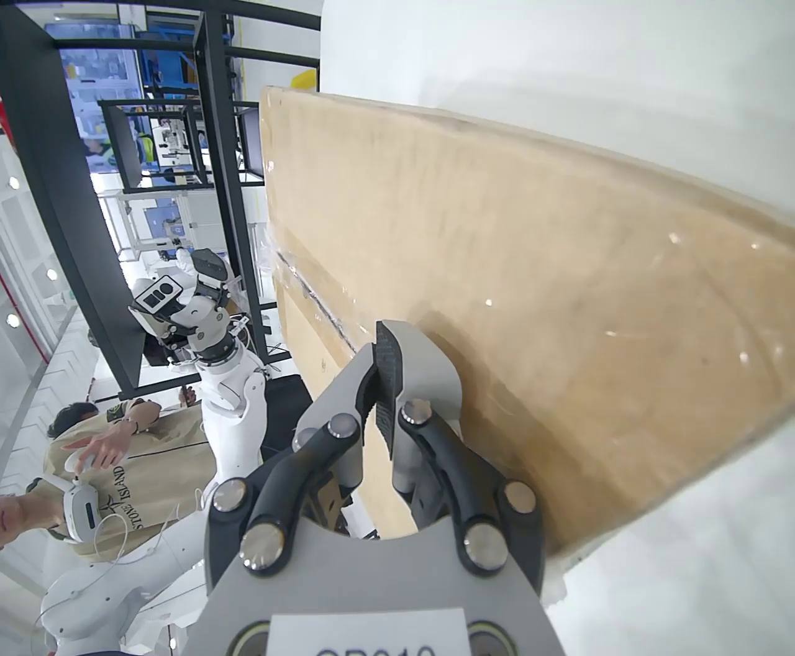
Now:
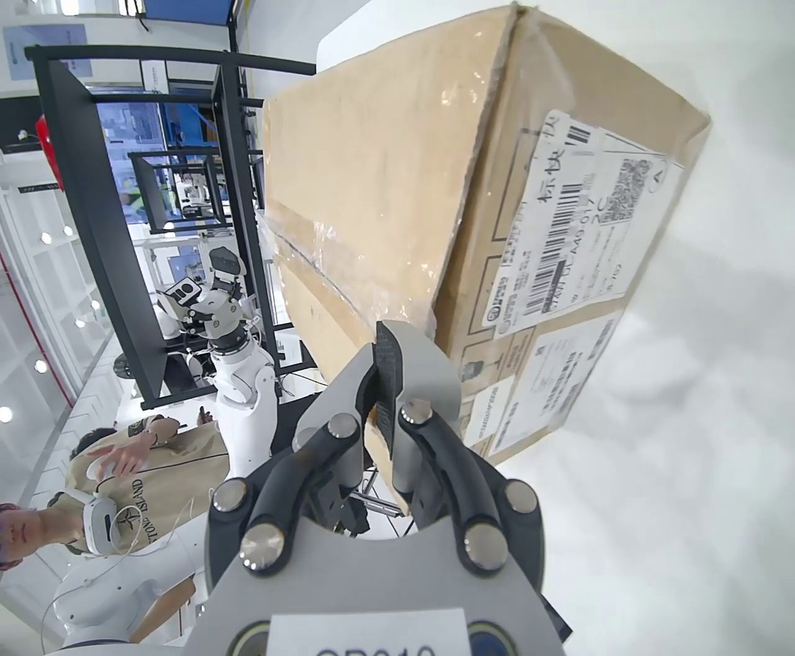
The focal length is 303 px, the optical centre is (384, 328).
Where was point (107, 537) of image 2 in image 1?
[88, 525]
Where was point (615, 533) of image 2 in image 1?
[627, 612]
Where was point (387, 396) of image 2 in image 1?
on the gripper
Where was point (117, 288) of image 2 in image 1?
[84, 269]
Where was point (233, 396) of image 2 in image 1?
[220, 403]
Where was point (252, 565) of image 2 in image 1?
on the gripper
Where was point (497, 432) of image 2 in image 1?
hidden
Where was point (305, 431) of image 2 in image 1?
on the gripper
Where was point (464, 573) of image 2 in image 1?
on the gripper
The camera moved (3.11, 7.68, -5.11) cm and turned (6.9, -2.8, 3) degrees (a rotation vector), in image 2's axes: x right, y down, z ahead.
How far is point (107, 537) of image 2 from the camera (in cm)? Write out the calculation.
In image 1: (88, 525)
Lens distortion: too large to triangulate
Depth ≈ 75.6 cm
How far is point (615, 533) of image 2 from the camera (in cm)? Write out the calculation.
In image 1: (627, 612)
Lens distortion: too large to triangulate
Depth ≈ 23.7 cm
